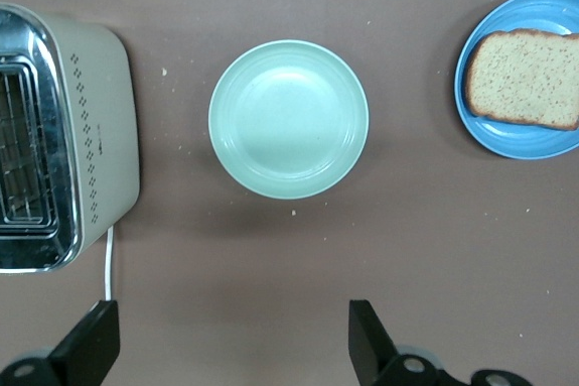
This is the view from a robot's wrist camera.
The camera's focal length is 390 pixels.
To make the centring error on the toaster worse, should the camera be rotated right or left?
Right
Which half of the frame is the better place to drop a tool that must not touch the toaster, right or left?
Right
